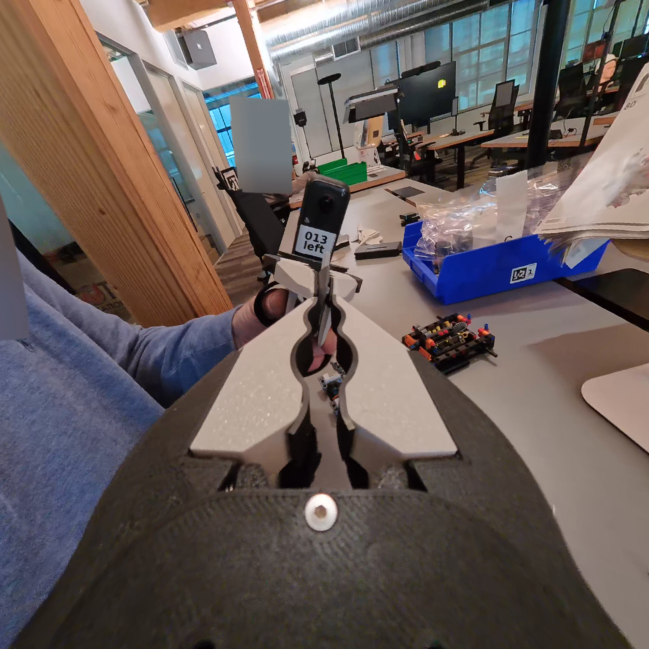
the tabletop near (541, 433) camera depth (millimeters): 284
the spot at pixel (20, 472) compared to the half-built model near (451, 342), nearer: spot at pixel (20, 472)
the spot at pixel (103, 34) distance from lens (millimeters): 2641
